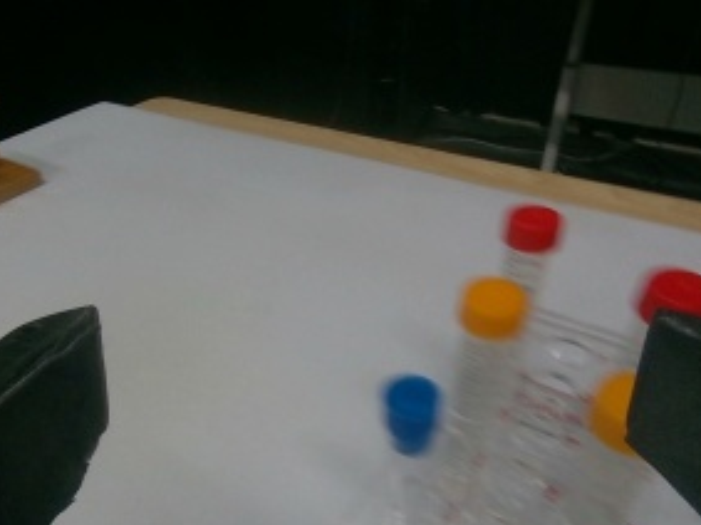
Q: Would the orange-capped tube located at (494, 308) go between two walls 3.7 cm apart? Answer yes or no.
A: yes
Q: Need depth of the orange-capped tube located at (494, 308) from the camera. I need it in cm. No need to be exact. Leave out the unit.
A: 17
